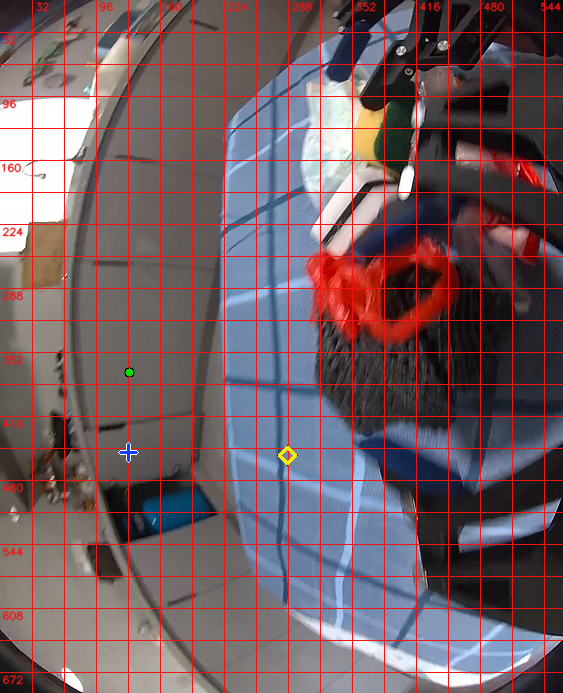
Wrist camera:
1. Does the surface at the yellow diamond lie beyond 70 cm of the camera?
nope
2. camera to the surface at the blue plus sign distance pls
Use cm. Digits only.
123.9
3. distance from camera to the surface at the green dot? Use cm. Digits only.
109.9
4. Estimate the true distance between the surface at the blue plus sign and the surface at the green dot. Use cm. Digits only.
51.3
